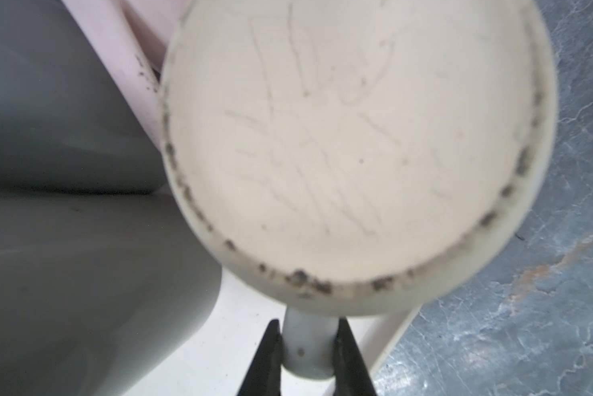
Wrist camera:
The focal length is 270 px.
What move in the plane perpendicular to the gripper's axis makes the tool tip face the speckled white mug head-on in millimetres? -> 10 mm right, 79 mm up.
